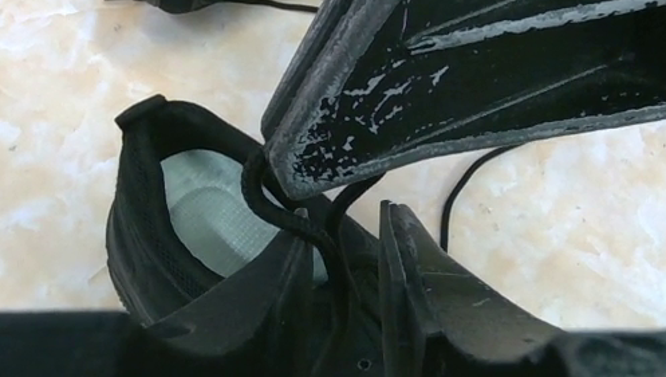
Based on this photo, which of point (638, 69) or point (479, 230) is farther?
point (479, 230)

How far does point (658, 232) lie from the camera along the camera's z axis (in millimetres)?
342

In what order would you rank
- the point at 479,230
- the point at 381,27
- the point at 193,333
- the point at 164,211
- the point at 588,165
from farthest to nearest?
the point at 588,165 → the point at 479,230 → the point at 164,211 → the point at 381,27 → the point at 193,333

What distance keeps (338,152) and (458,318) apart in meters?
0.041

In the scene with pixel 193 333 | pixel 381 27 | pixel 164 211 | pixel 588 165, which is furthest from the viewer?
pixel 588 165

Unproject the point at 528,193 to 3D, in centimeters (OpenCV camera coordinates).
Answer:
(11.8, 0.3, 34.5)

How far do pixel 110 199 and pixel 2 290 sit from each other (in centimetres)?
6.6

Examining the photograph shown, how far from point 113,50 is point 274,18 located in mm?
105

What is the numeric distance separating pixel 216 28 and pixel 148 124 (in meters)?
0.187

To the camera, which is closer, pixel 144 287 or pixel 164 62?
pixel 144 287

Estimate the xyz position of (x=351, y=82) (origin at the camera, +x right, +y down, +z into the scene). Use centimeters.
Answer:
(0.3, -1.9, 10.1)

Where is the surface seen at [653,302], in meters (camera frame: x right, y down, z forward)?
(0.179, 0.063, 0.321)

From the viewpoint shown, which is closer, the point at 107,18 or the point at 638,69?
the point at 638,69

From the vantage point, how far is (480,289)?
0.308ft

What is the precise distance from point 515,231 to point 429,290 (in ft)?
0.844

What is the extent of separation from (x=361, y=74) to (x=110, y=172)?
0.259 meters

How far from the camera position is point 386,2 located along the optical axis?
9.1 cm

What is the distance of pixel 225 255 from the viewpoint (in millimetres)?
256

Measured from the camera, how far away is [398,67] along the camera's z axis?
3.96 inches

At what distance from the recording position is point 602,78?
0.355 feet

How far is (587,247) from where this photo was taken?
1.092 feet

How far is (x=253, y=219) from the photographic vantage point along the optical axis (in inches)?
10.43

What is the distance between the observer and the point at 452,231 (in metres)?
0.329
